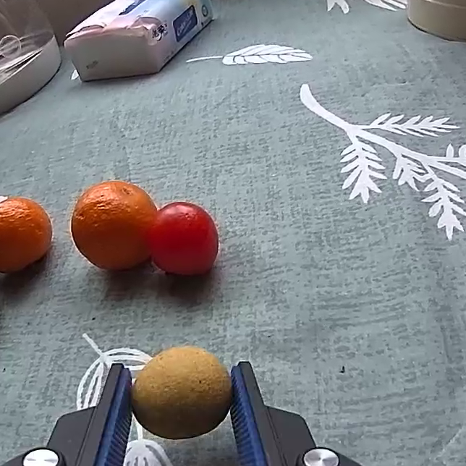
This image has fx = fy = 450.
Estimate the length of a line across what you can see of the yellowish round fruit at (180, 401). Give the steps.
Real size ≈ 2.6 cm
Opposite edges: (180, 346), (180, 440)
Size in the image = 440 − 346 = 94 px
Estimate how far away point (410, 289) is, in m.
0.141
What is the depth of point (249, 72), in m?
0.283
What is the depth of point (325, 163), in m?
0.201
